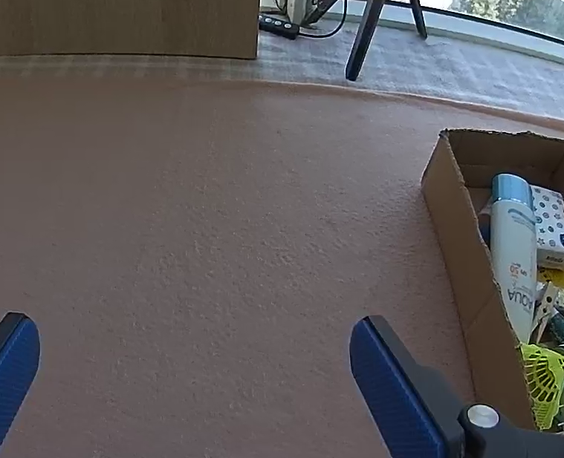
**Estimate the camera's range to the box near (462, 246). [centimeters] Format: JSON**
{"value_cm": 32.8}

**Depth estimate for the white bottle near (512, 246), please. [centimeters] Format: JSON**
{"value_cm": 31.8}

**What distance separates the spot at (428, 361) from the camera (centimeters)? Format: JSON**
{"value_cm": 30.8}

**What's the depth of the yellow fan near (544, 375) in this frame (centimeters)? Format: JSON**
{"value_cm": 25.7}

